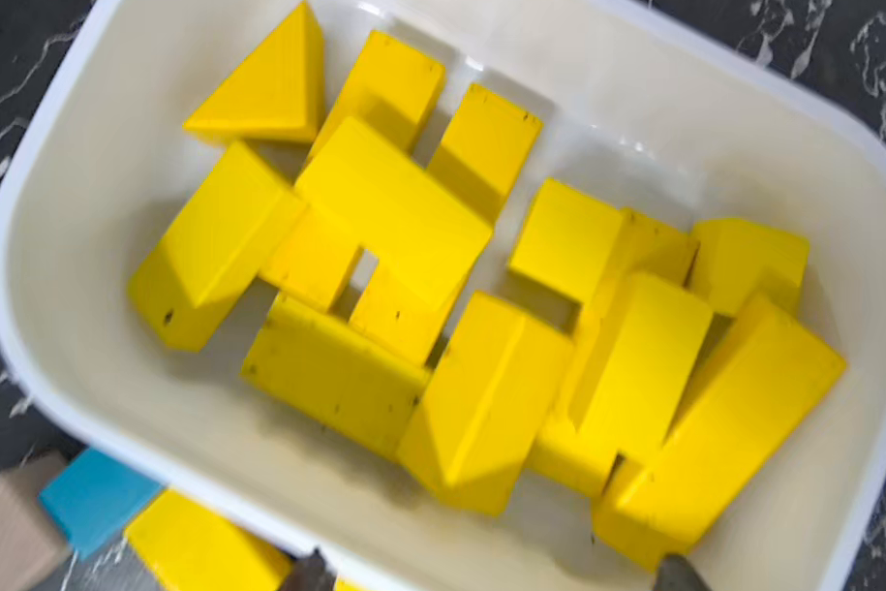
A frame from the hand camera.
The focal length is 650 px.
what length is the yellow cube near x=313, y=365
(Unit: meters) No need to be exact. 0.06 meters
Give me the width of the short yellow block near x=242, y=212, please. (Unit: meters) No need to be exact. 0.03 meters
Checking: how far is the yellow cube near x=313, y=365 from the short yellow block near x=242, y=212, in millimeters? 53 millimeters
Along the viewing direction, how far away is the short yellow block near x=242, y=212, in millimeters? 213 millimeters
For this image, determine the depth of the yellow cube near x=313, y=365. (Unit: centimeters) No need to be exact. 22 centimeters
